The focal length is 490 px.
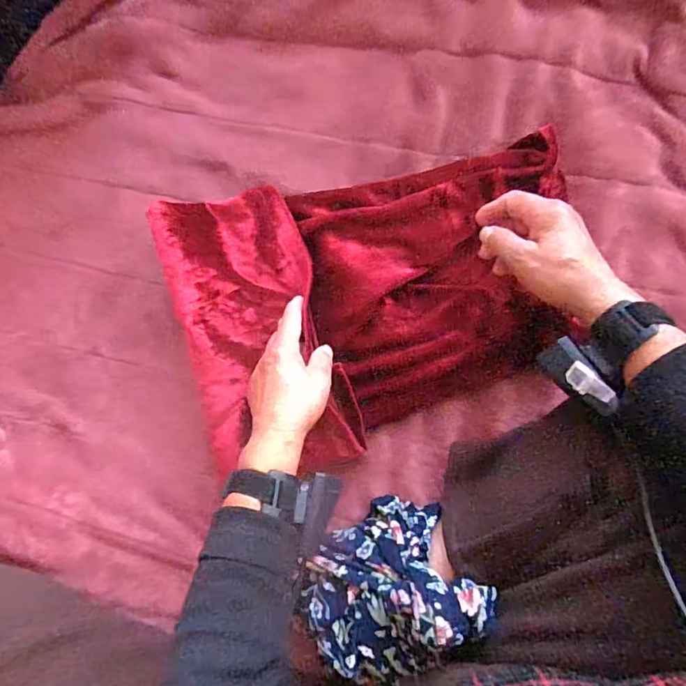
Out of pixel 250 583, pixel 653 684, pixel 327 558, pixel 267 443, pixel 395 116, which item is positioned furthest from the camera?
pixel 395 116

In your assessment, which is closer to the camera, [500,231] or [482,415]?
[500,231]

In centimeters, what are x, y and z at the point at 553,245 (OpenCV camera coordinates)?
(16.4, -7.6, 37.8)

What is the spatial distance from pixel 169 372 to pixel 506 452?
374 mm

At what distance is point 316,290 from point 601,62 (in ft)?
1.198

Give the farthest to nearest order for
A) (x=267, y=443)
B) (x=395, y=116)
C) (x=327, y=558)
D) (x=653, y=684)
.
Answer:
(x=395, y=116), (x=327, y=558), (x=267, y=443), (x=653, y=684)

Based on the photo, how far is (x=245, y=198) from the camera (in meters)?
0.501

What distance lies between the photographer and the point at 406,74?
20.47 inches

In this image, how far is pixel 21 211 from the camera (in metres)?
0.562

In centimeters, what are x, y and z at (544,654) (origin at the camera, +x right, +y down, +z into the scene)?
(15.7, 24.3, 37.8)

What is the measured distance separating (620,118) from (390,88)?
23.6cm

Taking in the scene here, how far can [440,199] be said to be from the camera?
0.482 metres

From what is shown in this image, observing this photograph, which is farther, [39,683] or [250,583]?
[39,683]

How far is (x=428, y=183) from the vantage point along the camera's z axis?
1.598 feet

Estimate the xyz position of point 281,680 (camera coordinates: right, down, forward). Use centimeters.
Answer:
(-4.1, 22.2, 31.9)

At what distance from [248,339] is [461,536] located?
280 millimetres

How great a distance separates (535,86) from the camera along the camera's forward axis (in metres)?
0.485

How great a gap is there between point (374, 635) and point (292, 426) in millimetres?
214

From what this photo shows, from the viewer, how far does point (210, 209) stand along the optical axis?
49.3 cm

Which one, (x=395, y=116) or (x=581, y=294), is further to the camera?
(x=395, y=116)

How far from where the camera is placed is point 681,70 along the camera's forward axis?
47.2 cm

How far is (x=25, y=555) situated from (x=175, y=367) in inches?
11.32

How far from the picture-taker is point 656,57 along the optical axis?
47.4cm
